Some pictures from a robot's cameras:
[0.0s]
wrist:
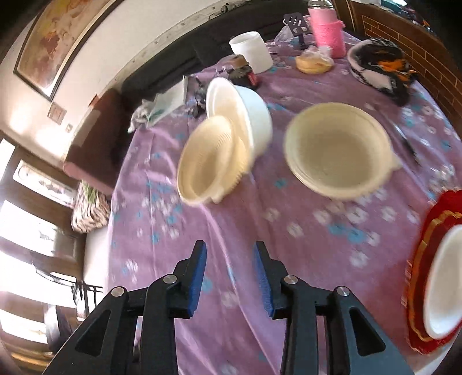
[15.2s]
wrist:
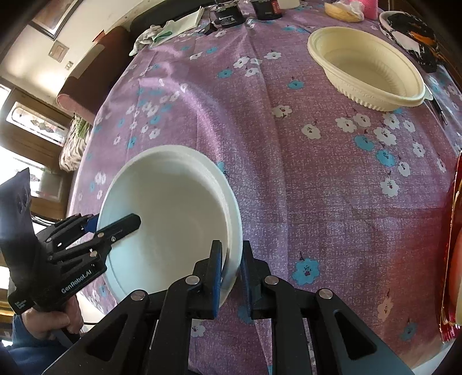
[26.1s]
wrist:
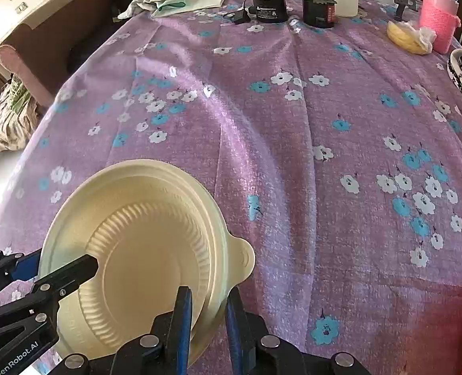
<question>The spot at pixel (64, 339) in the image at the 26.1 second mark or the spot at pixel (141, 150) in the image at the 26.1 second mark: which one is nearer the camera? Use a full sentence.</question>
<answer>That would be the spot at pixel (64, 339) in the image at the 26.1 second mark.</answer>
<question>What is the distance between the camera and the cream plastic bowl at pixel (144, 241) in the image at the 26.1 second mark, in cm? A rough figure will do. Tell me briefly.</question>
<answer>16 cm.</answer>
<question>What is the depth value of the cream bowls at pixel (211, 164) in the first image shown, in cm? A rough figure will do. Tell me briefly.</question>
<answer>Estimated at 32 cm.</answer>
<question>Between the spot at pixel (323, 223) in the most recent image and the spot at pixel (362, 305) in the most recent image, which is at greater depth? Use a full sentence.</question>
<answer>The spot at pixel (323, 223) in the most recent image is more distant.</answer>
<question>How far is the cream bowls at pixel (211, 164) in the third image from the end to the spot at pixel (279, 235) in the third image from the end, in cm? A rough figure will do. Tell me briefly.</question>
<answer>That's roughly 17 cm.</answer>
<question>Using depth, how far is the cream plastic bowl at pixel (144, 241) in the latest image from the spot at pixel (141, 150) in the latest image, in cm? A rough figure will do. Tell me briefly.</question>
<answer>Looks like 13 cm.</answer>
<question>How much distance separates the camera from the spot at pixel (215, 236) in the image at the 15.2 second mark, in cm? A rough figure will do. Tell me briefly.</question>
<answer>Its depth is about 15 cm.</answer>
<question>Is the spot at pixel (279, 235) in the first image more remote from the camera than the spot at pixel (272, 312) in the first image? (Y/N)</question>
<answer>Y</answer>
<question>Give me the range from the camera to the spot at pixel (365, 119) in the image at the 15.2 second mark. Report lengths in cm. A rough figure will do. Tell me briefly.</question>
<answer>That's 13 cm.</answer>
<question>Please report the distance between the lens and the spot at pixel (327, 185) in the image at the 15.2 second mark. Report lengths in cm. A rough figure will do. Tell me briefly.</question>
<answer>Maybe 13 cm.</answer>
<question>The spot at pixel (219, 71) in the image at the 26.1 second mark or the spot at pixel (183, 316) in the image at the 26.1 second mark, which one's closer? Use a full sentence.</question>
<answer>The spot at pixel (183, 316) in the image at the 26.1 second mark is nearer.</answer>
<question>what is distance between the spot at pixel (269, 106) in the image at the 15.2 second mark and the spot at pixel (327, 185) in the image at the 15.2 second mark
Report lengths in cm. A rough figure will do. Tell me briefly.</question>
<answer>10 cm</answer>
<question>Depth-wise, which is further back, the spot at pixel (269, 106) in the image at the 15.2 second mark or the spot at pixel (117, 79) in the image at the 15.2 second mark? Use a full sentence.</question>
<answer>The farther one is the spot at pixel (117, 79) in the image at the 15.2 second mark.</answer>
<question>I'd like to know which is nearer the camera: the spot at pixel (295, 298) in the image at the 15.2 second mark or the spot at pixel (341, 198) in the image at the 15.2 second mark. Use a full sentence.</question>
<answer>The closer one is the spot at pixel (295, 298) in the image at the 15.2 second mark.</answer>
